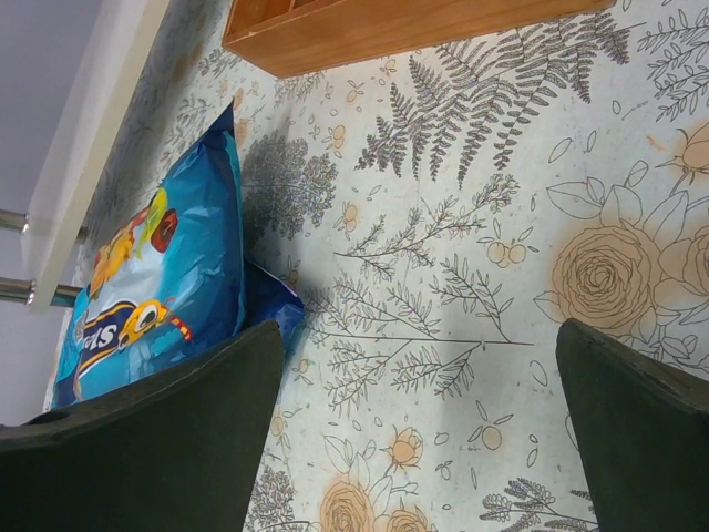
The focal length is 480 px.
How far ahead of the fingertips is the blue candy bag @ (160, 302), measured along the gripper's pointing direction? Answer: Something like 0.081 meters.
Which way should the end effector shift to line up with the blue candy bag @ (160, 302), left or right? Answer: left
